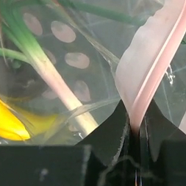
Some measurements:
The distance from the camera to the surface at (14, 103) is 0.31 metres.
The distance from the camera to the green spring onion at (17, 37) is 0.31 metres.
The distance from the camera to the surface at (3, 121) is 0.31 metres.
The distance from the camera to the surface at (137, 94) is 0.11 metres.
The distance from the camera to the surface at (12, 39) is 0.31 metres.
